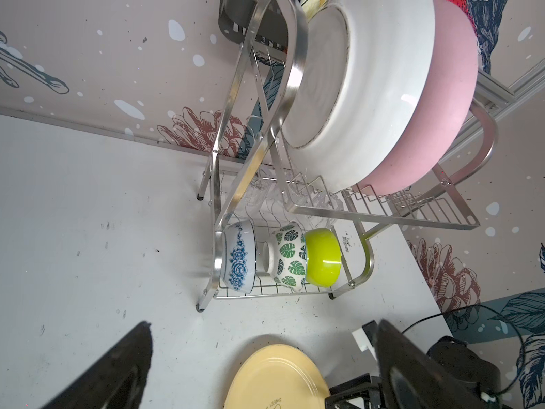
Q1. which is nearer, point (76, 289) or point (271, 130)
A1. It looks like point (271, 130) is nearer.

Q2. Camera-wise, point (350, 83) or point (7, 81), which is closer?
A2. It's point (350, 83).

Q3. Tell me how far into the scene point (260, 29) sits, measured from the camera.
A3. Somewhere near 30.1 centimetres.

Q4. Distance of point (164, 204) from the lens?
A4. 48.8 centimetres or so.

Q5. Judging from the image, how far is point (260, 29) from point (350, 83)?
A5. About 19.1 centimetres apart.

